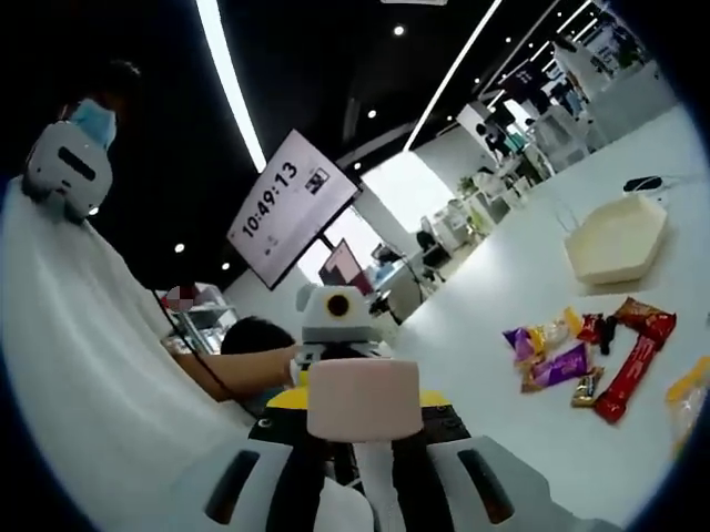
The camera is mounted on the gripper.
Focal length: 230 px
Input: Find the depth of the point at x=407, y=172. [metres] Answer in JSON.
Output: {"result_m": 4.9}
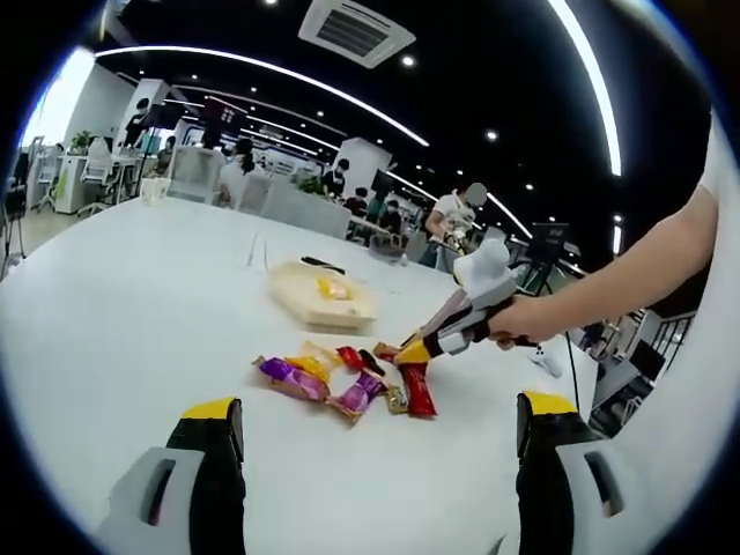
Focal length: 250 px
Input: Find the depth of the tray at x=289, y=303. [metres] Answer in JSON.
Output: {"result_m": 0.4}
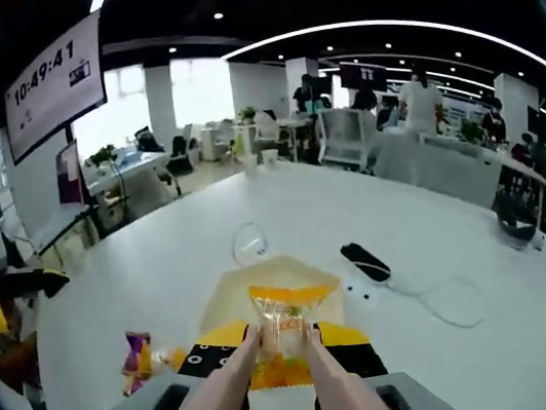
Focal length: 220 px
Input: Find the depth of the tray at x=226, y=296. [metres] Answer in JSON.
Output: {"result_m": 0.3}
